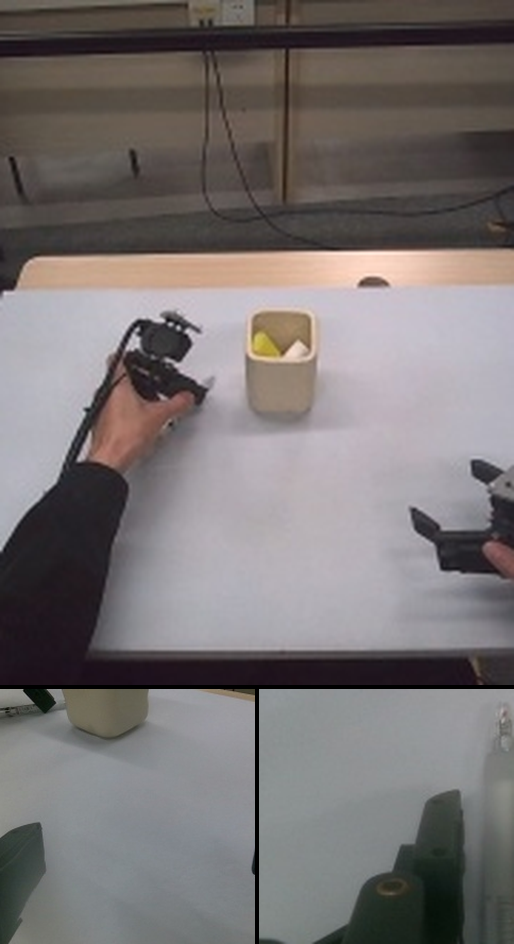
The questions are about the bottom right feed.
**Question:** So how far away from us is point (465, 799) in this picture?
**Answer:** It's 11.2 centimetres away.

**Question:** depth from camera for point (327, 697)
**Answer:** The depth is 12.3 centimetres.

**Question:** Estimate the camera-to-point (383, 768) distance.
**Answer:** The camera is 11.7 centimetres from point (383, 768).

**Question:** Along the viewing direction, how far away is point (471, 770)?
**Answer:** I'd say 11.3 centimetres.

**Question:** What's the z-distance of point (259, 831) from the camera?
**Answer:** It's 11.7 centimetres away.

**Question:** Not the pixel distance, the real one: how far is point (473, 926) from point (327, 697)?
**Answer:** Around 7.9 centimetres, point to point.

